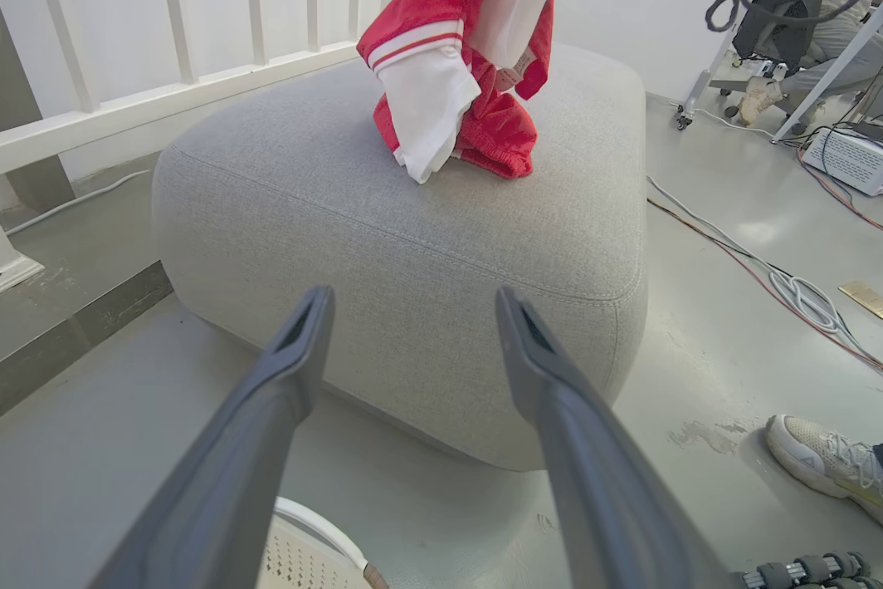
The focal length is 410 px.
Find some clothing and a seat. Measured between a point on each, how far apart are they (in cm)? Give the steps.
Clothing: pixel (491, 132), depth ≈ 37.3 cm
Seat: pixel (402, 264), depth ≈ 34.6 cm
Difference across the image ≈ 14.8 cm
Depth difference = 37.3 - 34.6 = 2.7 cm
Distance = √(difference across the image² + depth difference²) = √(14.8² + 2.7²) = 15.0 cm
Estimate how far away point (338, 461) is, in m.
0.51
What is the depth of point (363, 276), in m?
0.36
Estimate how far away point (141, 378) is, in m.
0.55
